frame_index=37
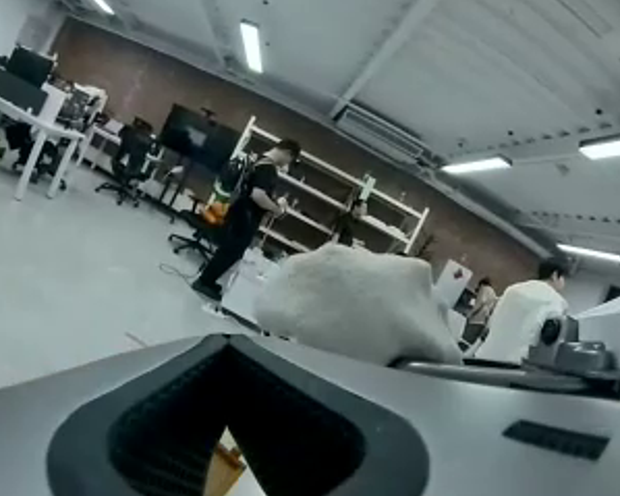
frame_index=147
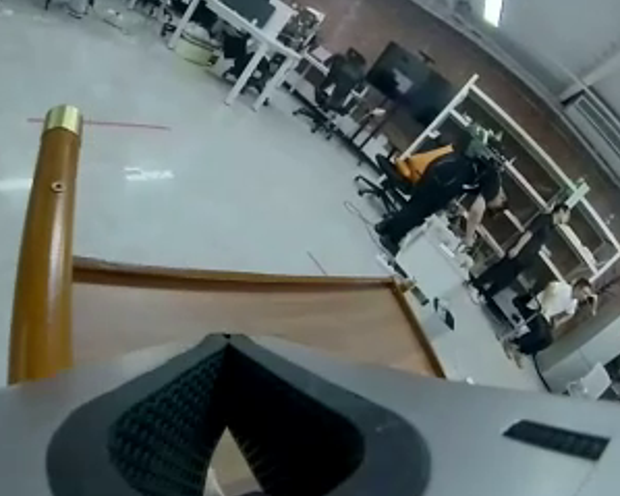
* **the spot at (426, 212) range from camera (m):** 2.74
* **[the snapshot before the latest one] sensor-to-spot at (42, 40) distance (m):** 3.35
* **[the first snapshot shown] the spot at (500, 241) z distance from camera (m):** 5.34
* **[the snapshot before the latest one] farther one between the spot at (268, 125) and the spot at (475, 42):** spot at (268, 125)
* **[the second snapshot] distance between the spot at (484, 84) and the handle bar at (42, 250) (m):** 5.27
